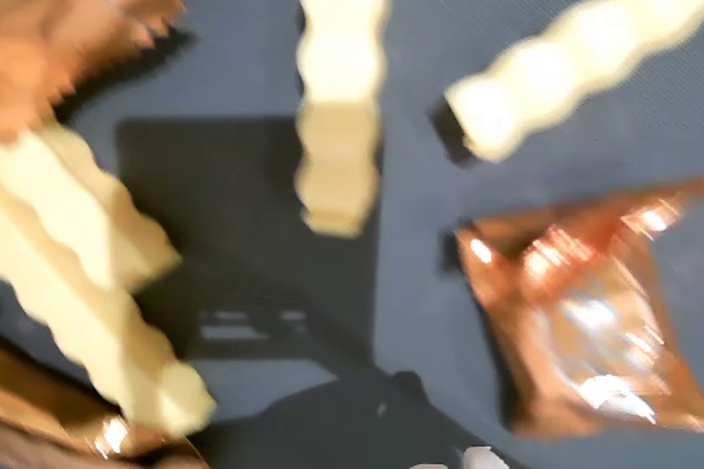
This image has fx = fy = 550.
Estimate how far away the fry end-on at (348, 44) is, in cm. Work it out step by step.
Real size ≈ 1.6 cm
Edge pixels: (299, 42), (382, 47)
Apparent size = √((382 - 299)² + (47 - 42)²) = 83 px
Distance = focal length × real size / apparent size = 550 × 1.6 / 83 = 10.6 cm
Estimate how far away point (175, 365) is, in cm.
12.7
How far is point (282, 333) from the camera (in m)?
0.130
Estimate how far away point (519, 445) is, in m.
0.135
